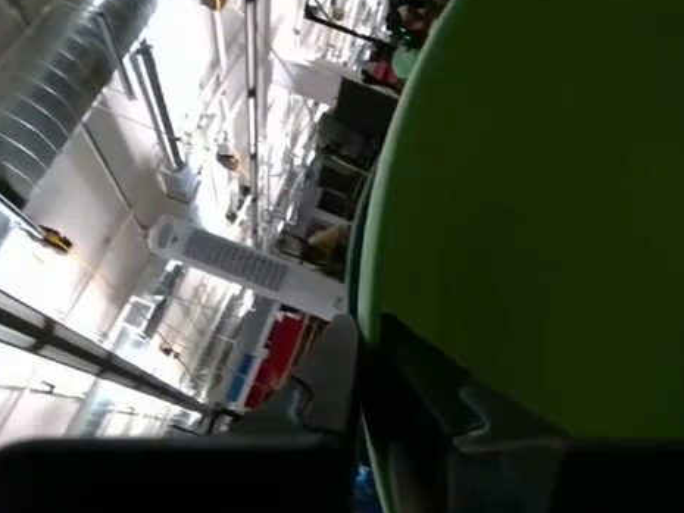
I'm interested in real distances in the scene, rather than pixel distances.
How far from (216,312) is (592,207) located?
5.270 meters

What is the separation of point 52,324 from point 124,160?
74.76 inches

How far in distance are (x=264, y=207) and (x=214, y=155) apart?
80.2 centimetres

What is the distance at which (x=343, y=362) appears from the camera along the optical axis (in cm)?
7.6

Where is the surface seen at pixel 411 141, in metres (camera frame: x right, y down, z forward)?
(0.015, -0.026, 0.107)

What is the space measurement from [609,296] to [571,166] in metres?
0.037

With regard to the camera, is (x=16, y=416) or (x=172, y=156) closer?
(x=16, y=416)

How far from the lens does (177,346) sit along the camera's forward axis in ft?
16.359

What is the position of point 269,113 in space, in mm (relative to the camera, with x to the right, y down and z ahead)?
(-791, -1558, 5164)

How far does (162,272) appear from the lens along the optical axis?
5.044m

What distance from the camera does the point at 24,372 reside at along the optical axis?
128.30 inches

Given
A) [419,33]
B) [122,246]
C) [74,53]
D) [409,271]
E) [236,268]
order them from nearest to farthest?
1. [409,271]
2. [236,268]
3. [74,53]
4. [419,33]
5. [122,246]

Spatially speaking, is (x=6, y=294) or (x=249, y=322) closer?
(x=6, y=294)

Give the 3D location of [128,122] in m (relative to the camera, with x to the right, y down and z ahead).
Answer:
(-1.823, -1.143, 3.983)

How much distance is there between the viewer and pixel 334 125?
3.879 metres

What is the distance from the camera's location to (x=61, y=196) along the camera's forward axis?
324.3 centimetres

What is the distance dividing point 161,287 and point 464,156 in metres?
5.248

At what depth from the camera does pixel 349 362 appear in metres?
0.076

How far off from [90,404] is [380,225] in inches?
191.06

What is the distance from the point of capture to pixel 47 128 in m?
2.566

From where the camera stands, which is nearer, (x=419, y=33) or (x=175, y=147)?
(x=419, y=33)

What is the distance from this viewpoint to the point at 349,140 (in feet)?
12.608

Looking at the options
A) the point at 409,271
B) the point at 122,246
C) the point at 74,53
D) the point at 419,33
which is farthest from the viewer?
the point at 122,246
